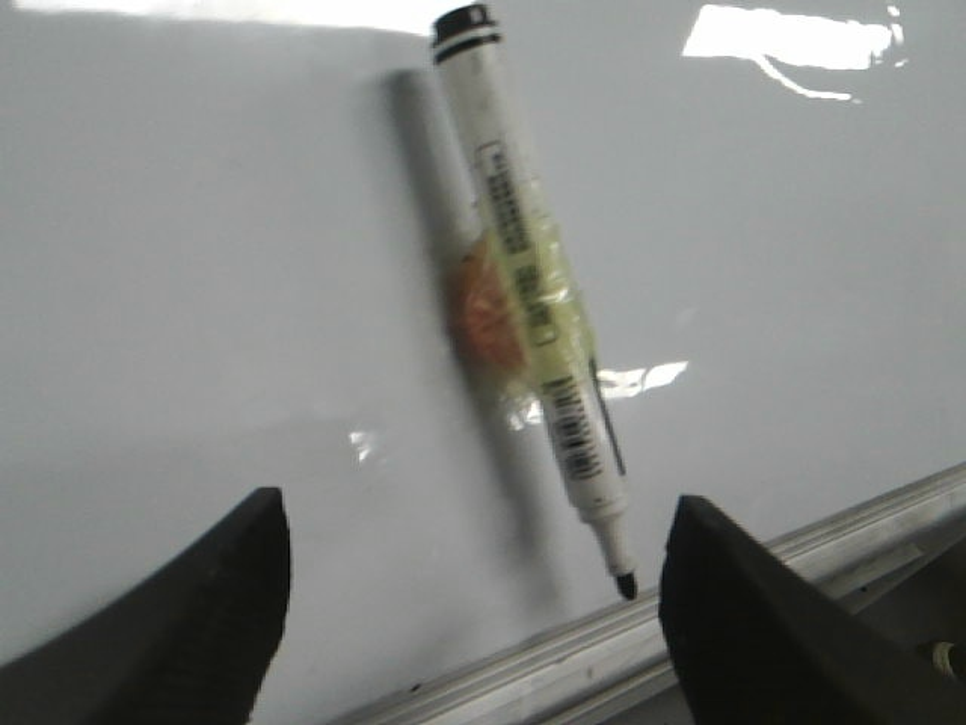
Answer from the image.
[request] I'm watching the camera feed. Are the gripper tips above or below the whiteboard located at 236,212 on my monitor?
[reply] below
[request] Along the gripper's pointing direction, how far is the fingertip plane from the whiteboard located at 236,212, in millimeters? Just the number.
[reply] 55
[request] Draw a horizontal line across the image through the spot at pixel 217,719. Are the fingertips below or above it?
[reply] above
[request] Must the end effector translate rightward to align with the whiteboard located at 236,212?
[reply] no
